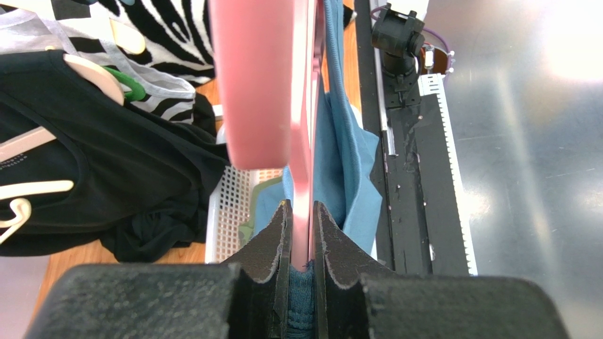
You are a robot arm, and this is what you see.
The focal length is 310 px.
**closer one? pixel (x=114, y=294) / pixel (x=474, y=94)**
Pixel (x=114, y=294)

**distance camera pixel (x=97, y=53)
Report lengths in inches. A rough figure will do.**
12 in

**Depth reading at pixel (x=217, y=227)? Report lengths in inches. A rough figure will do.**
20 in

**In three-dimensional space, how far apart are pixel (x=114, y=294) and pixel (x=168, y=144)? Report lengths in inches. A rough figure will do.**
15 in

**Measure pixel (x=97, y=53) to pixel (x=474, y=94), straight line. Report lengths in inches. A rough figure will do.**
24 in

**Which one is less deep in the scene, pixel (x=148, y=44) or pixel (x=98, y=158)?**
Pixel (x=98, y=158)

